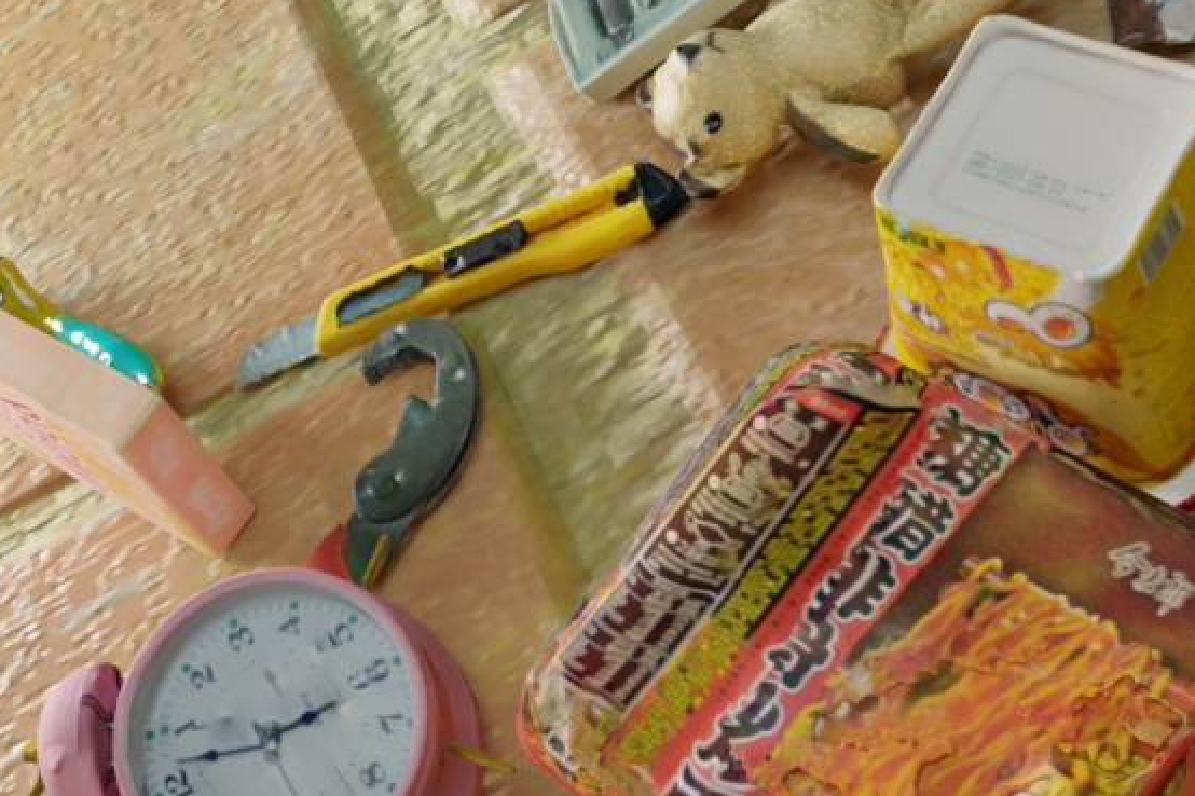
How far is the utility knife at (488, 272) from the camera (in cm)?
74.9
